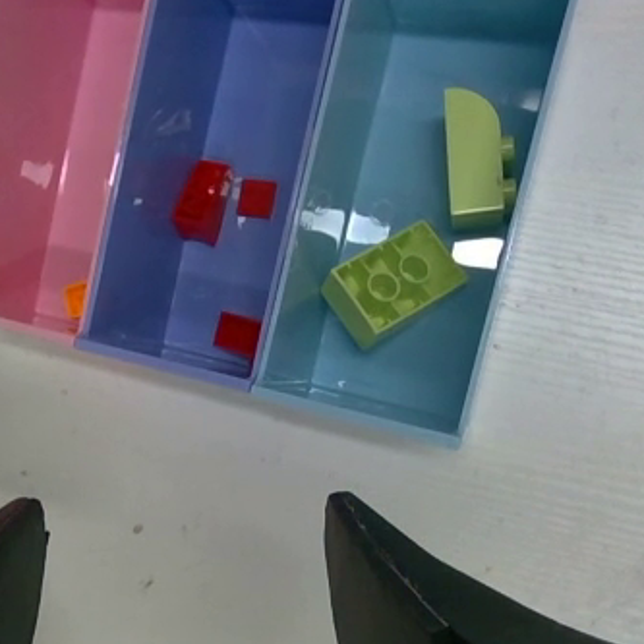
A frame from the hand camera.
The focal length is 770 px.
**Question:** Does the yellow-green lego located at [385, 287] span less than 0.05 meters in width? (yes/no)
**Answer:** Yes.

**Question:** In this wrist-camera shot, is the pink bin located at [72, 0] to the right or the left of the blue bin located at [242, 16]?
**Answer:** Left.

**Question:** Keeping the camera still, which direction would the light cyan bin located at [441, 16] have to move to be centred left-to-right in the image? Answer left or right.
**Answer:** Left.

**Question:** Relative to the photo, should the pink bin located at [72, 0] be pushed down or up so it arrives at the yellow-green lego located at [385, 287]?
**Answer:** Down.

